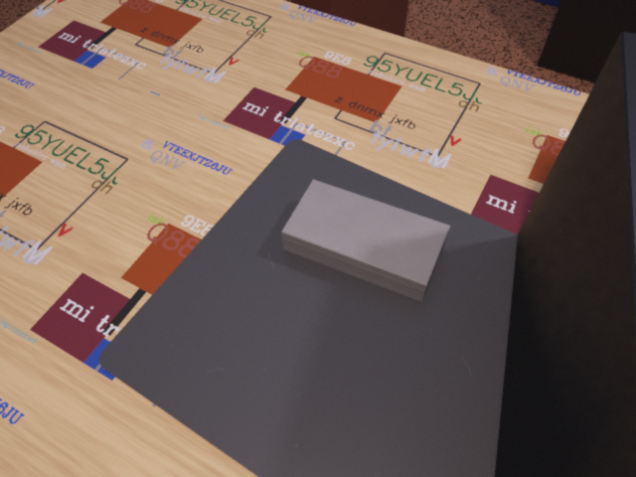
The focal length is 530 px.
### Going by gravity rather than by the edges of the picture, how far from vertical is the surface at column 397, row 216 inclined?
90 degrees

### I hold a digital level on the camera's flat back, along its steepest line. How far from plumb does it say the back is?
56 degrees

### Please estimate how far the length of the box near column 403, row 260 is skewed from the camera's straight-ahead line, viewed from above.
63 degrees

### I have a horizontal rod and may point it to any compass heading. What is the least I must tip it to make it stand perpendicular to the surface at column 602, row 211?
0 degrees

